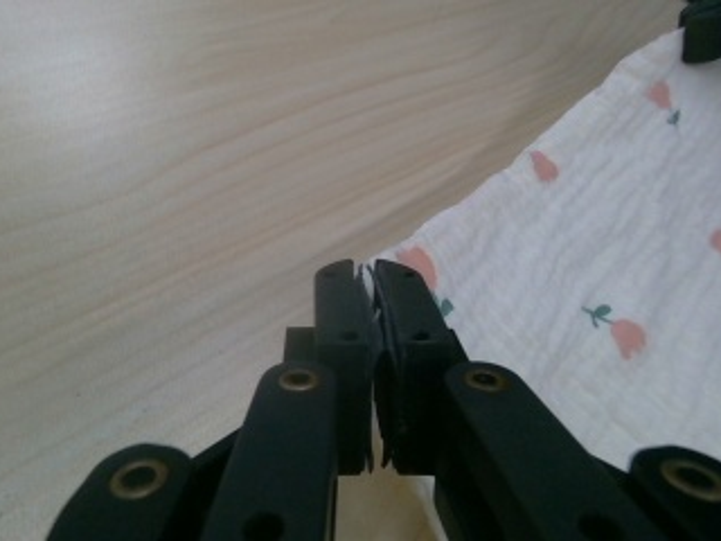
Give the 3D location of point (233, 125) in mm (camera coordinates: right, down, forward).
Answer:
(-52, -60, 197)

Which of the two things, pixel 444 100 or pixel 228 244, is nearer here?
pixel 228 244

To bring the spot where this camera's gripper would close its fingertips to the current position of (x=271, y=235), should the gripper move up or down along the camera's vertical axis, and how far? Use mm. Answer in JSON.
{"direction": "up", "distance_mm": 20}

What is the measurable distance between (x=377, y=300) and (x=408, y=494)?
0.069m

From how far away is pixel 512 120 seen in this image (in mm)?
267

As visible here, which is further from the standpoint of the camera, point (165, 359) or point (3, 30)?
point (3, 30)

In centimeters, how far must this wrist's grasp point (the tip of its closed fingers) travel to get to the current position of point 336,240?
7.0

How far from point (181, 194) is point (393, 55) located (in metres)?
0.155

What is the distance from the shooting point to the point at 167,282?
0.149 meters

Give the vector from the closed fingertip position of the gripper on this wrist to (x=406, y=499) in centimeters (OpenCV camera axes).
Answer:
(1.3, 5.6, 2.3)

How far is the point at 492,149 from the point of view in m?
0.245

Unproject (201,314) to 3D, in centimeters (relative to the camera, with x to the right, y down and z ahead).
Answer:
(-4.9, 1.4, 14.7)

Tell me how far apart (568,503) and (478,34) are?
12.40 inches

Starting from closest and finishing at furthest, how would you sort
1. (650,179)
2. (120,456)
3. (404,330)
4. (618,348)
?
(120,456)
(404,330)
(618,348)
(650,179)

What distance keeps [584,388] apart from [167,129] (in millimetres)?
178

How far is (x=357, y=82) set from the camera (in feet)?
0.792

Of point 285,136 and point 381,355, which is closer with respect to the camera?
point 381,355

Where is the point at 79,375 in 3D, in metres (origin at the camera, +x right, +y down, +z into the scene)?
(-0.075, 0.028, 0.125)

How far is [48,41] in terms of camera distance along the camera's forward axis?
189mm

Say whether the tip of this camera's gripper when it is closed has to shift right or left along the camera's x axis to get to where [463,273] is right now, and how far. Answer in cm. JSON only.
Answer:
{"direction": "right", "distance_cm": 3.6}

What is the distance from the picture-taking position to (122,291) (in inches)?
5.59

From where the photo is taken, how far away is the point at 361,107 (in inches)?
9.10

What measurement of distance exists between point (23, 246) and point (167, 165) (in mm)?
56

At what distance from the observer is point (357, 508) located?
0.431 feet

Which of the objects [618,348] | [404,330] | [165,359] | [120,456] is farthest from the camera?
[618,348]

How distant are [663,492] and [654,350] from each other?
156mm

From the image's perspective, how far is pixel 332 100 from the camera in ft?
0.745
